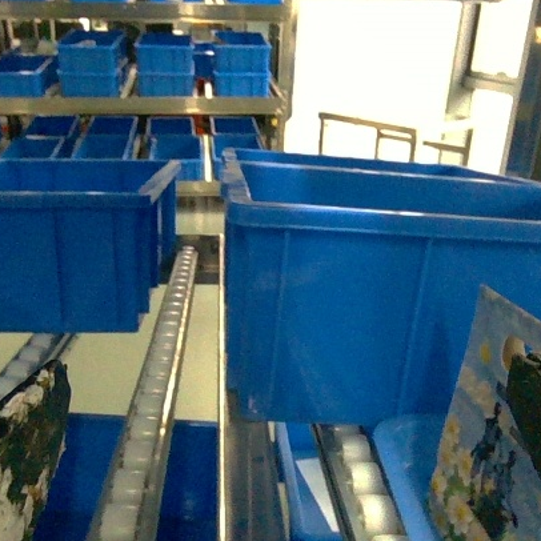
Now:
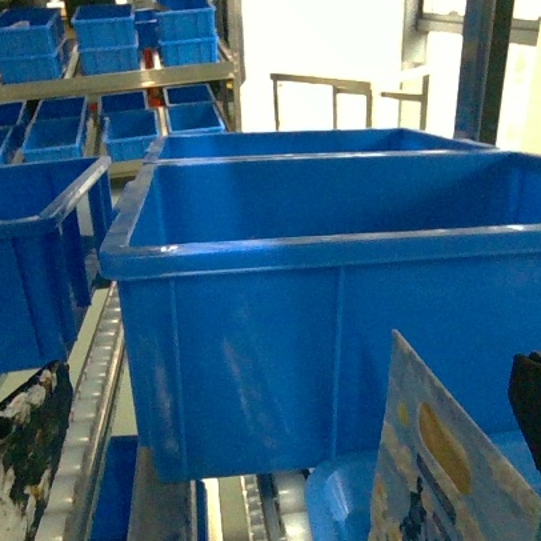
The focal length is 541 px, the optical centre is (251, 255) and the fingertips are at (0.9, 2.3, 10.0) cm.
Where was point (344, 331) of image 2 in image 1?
[424, 298]
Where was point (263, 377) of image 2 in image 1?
[348, 333]
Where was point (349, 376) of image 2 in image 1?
[422, 342]
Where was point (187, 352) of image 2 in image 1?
[288, 299]
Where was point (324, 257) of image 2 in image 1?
[418, 228]
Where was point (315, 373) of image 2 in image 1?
[392, 336]
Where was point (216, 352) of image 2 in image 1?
[313, 303]
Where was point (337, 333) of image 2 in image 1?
[418, 299]
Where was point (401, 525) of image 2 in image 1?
[473, 451]
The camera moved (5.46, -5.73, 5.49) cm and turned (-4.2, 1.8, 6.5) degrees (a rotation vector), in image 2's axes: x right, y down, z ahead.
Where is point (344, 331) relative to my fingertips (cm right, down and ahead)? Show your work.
In image 1: (424, 298)
Lens distortion: small
With the camera's turn undone = (424, 298) rotated by (4.2, -1.8, -6.5) degrees = (407, 239)
Shift in y = 239 - 331 = -92 px
Pixels from centre = 239 - 255 = -16 px
Depth = (focal length * move down - pixels from centre * move ahead) / shift = (541 * (-5.73) - (-16) * 5.49) / (-92) = (-3099.93 - (-87.84)) / (-92) = -3012.09 / (-92) = 32.7 cm
Right of the camera = (x - centre x) * depth / focal length = (344 - 251) * 32.7 / 541 = 5.6 cm
Down from the camera = (y - centre y) * depth / focal length = (331 - 255) * 32.7 / 541 = 4.6 cm
From the fingertips = (right, down, depth) - fingertips = (5.6, 4.6, 32.7) - (0.9, 2.3, 10.0) = (4.7, 2.3, 22.7) cm
Between the fingers? no
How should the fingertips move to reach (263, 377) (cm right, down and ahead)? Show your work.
In image 1: (348, 333)
Lens distortion: small
With the camera's turn undone = (348, 333) rotated by (4.2, -1.8, -6.5) degrees = (336, 282)
Shift in y = 282 - 377 = -95 px
Pixels from centre = 282 - 255 = 27 px
Depth = (focal length * move down - pixels from centre * move ahead) / shift = (541 * (-5.73) - 27 * 5.49) / (-95) = (-3099.93 - 148.23) / (-95) = -3248.16 / (-95) = 34.2 cm
Right of the camera = (x - centre x) * depth / focal length = (263 - 251) * 34.2 / 541 = 0.8 cm
Down from the camera = (y - centre y) * depth / focal length = (377 - 255) * 34.2 / 541 = 7.7 cm
From the fingertips = (right, down, depth) - fingertips = (0.8, 7.7, 34.2) - (0.9, 2.3, 10.0) = (-0.1, 5.4, 24.2) cm
Between the fingers? no
